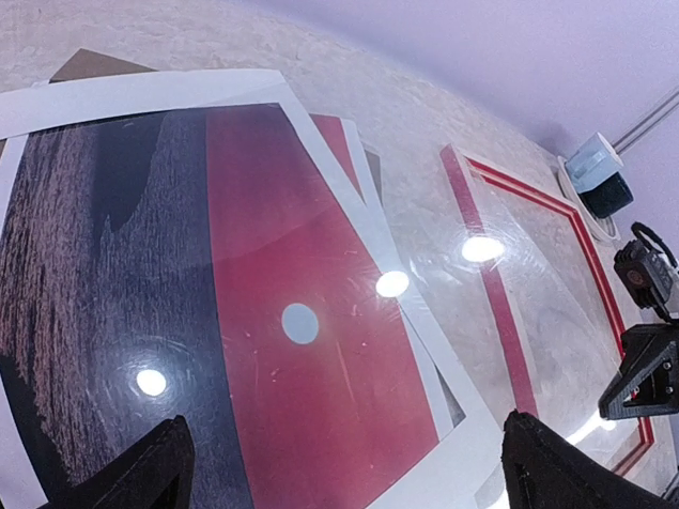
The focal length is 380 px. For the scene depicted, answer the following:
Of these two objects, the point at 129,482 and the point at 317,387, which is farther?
the point at 317,387

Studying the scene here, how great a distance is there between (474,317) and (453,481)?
14.6 centimetres

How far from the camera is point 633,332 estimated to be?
233 mm

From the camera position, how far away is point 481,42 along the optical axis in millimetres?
501

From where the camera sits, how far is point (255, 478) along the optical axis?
0.17m

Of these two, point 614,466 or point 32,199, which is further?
point 614,466

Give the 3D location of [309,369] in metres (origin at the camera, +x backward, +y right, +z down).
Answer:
(-0.216, -0.018, 0.068)

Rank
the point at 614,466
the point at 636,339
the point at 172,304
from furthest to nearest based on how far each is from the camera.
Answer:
the point at 614,466
the point at 636,339
the point at 172,304

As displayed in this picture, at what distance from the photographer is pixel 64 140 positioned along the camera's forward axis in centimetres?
20.3

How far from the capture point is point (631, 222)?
685 millimetres

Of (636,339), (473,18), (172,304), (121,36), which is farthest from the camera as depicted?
(473,18)

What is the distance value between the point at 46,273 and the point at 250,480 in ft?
0.51

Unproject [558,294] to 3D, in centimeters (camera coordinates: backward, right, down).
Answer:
(-42.1, 27.7, 5.1)

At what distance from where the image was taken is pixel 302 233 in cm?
26.4

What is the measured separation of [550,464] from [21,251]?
24.9cm

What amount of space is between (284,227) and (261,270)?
40 millimetres

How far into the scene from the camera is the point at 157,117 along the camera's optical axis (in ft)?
0.83

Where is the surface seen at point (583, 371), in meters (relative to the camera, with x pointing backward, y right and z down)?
(-0.373, 0.292, 0.140)

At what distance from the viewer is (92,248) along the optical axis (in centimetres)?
18.5

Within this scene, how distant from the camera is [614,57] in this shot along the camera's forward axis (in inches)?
19.93

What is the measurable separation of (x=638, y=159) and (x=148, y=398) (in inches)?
39.24

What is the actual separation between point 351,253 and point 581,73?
616 millimetres
